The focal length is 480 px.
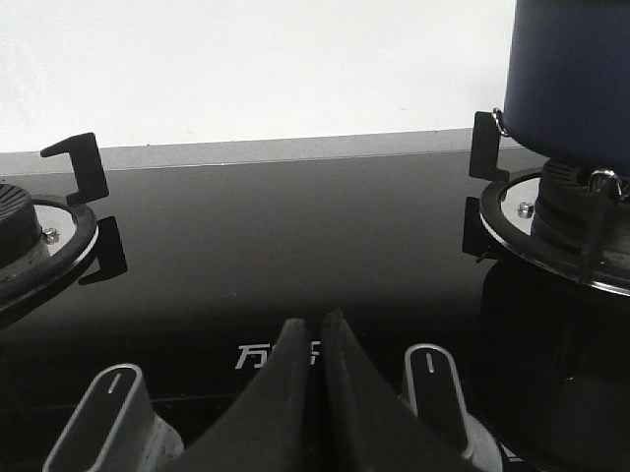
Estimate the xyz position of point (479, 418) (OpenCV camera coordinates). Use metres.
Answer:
(0.063, 0.077, 0.188)

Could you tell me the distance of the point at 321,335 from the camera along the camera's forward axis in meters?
0.102

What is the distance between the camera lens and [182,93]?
0.520 m

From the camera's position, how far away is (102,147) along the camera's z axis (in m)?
0.542

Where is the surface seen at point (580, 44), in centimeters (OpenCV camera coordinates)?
(12.0, -7.8, 22.2)

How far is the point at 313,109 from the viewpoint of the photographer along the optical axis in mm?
532

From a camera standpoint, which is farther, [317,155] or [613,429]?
[317,155]

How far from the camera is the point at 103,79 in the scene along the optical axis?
51.0 centimetres

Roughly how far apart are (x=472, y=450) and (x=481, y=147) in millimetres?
269

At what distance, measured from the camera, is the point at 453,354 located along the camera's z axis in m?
0.218

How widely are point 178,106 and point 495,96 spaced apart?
1.128 ft

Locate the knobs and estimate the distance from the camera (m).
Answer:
(433, 378), 0.136 m

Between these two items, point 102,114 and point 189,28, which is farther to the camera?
point 102,114

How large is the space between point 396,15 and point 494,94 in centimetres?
13.9

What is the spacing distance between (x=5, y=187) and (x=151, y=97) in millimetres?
222

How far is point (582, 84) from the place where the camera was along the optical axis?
22.6 cm

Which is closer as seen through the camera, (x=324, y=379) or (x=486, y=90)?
(x=324, y=379)

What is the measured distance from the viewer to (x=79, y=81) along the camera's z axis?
0.510m
